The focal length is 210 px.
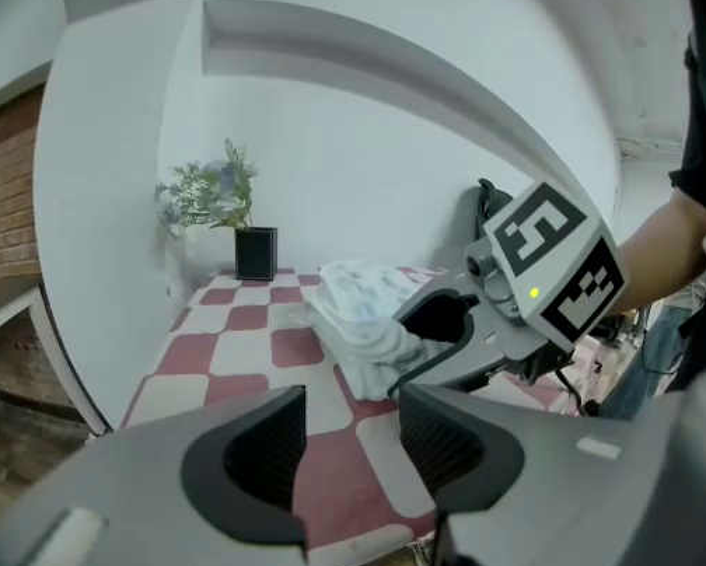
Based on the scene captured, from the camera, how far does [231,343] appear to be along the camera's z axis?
25.2cm

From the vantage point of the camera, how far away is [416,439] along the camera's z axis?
0.08 metres

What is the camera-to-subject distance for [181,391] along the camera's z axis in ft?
0.54

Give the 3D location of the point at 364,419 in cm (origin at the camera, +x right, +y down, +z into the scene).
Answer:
(1.1, 12.5, 17.3)

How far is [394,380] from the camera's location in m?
0.19

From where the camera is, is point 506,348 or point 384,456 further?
point 384,456

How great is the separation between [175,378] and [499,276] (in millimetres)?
315

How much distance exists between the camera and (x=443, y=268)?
0.92m

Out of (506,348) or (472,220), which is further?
(472,220)

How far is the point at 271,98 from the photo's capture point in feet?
1.54

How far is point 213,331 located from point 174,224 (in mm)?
224

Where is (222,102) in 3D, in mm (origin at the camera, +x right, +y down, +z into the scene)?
(-366, -503, 425)

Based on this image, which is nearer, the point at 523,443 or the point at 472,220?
the point at 523,443

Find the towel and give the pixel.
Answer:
(356, 310)

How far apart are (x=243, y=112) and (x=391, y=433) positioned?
0.76 m

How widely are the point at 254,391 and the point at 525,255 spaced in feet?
0.82

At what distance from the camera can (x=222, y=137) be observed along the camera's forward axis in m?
0.46

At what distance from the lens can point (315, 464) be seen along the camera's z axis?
129 millimetres
